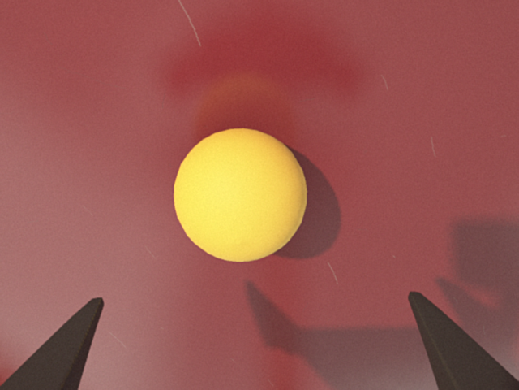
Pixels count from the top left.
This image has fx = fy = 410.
Let me know if the spot at [263, 371] or the ball is nearer to the fingertips.
The answer is the ball.
What's the forward offset of the spot at [131, 149] from the fingertips along the tool axis?
7.5 centimetres.
Can you tell me the distance from the gripper's fingers to the spot at [208, 93]?
8.7 centimetres, roughly.
Which way is the spot at [131, 149], left or right of the gripper jaws?
Left, no doubt.
